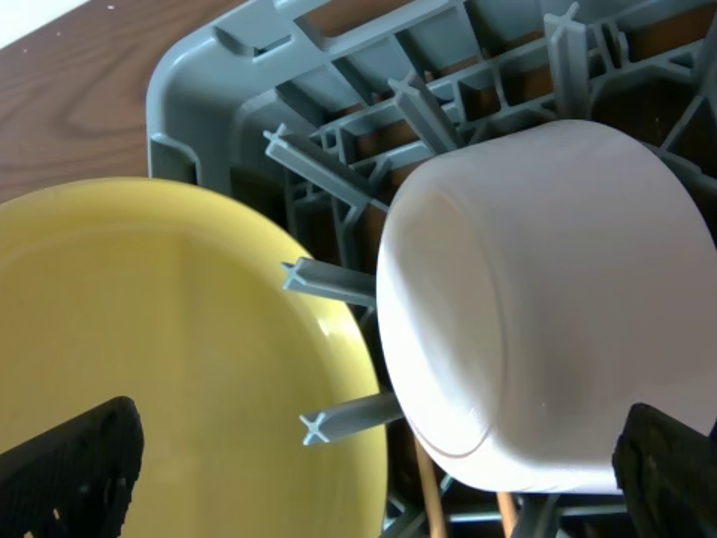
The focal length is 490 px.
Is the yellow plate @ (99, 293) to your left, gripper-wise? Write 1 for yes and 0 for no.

1

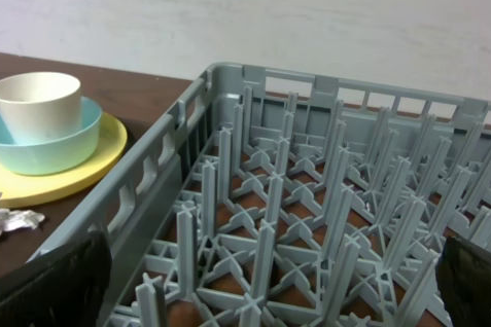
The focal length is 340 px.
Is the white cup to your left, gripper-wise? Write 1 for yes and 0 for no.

1

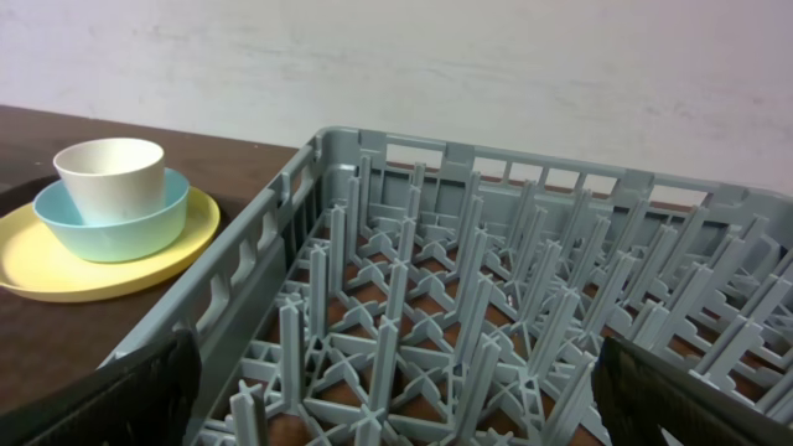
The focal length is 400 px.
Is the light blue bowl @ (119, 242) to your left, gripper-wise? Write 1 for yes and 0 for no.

1

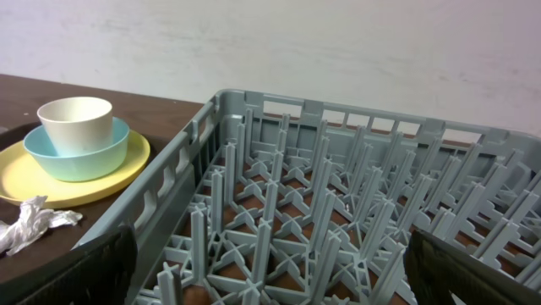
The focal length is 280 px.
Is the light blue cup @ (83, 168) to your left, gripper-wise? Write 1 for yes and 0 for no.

1

